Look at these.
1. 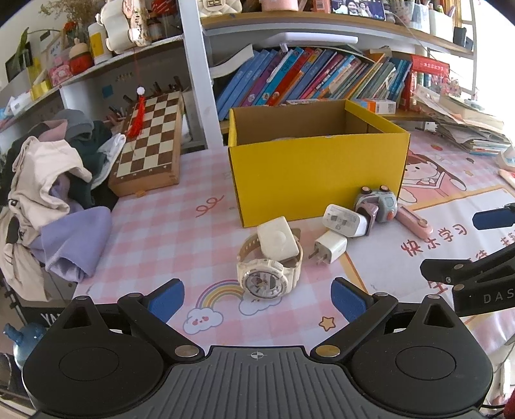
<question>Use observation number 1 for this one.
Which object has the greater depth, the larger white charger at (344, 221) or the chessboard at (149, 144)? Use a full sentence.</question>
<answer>Between the larger white charger at (344, 221) and the chessboard at (149, 144), the more distant from the lens is the chessboard.</answer>
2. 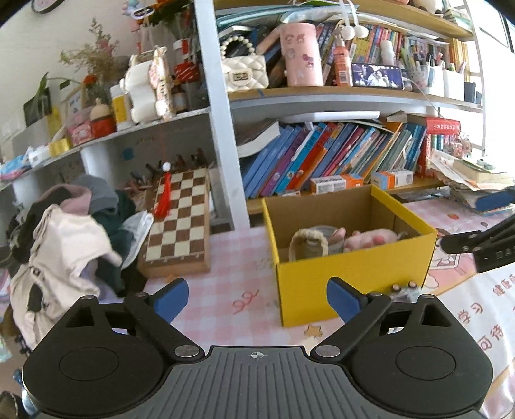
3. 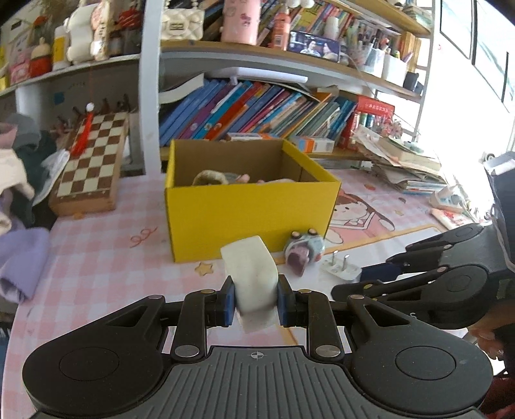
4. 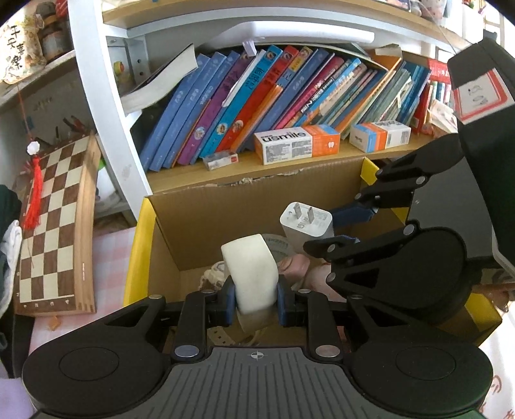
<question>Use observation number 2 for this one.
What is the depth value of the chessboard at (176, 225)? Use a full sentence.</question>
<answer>In camera coordinates, the chessboard at (176, 225) has a depth of 49 cm.</answer>
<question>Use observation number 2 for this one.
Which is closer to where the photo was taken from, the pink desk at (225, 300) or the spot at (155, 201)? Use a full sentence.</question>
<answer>In the depth comparison of the pink desk at (225, 300) and the spot at (155, 201), the closer one is the pink desk at (225, 300).</answer>
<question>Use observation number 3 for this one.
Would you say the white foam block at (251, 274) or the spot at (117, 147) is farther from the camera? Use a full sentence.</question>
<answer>Of the white foam block at (251, 274) and the spot at (117, 147), the one sitting further away is the spot at (117, 147).</answer>
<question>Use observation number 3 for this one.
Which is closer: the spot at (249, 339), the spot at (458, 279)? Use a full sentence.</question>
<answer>Weighing the spot at (249, 339) against the spot at (458, 279) for camera distance, the nearer is the spot at (458, 279).</answer>
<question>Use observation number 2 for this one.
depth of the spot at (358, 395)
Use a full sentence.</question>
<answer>The spot at (358, 395) appears at a camera distance of 4 cm.</answer>
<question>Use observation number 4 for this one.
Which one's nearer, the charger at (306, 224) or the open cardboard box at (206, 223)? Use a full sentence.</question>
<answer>Of the charger at (306, 224) and the open cardboard box at (206, 223), nearest the camera position is the charger.</answer>
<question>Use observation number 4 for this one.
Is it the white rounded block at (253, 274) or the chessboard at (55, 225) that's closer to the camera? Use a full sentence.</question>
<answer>For the white rounded block at (253, 274) versus the chessboard at (55, 225), closer to the camera is the white rounded block.</answer>
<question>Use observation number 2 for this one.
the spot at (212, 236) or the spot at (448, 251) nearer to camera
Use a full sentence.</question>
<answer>Between the spot at (212, 236) and the spot at (448, 251), the one that comes first in depth is the spot at (448, 251).</answer>
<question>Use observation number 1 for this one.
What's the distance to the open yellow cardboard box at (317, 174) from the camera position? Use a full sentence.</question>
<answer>From the lens, the open yellow cardboard box at (317, 174) is about 28 cm away.</answer>
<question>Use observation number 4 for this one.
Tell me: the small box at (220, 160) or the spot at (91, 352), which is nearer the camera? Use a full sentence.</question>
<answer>Of the two, the small box at (220, 160) and the spot at (91, 352), the one nearest the camera is the spot at (91, 352).</answer>
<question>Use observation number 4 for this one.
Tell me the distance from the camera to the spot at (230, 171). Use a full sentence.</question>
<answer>Relative to the camera, the spot at (230, 171) sits at a depth of 39 cm.</answer>
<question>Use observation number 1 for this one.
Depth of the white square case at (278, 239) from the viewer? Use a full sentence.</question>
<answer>The white square case at (278, 239) has a depth from the camera of 23 cm.</answer>
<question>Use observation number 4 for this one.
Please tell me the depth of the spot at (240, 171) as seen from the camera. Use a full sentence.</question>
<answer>The estimated depth of the spot at (240, 171) from the camera is 38 cm.</answer>
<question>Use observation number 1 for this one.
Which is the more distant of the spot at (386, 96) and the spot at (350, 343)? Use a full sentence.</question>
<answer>Of the spot at (386, 96) and the spot at (350, 343), the one with the larger depth is the spot at (386, 96).</answer>
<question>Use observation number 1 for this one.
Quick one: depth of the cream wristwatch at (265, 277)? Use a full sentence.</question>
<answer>The distance between the lens and the cream wristwatch at (265, 277) is 22 cm.</answer>
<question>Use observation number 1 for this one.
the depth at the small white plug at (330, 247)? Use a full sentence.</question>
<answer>Looking through the camera, the small white plug at (330, 247) is about 25 cm away.</answer>
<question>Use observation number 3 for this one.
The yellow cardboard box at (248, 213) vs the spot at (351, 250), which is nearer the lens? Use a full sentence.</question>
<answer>Of the yellow cardboard box at (248, 213) and the spot at (351, 250), the one in front from the camera's view is the yellow cardboard box at (248, 213).</answer>
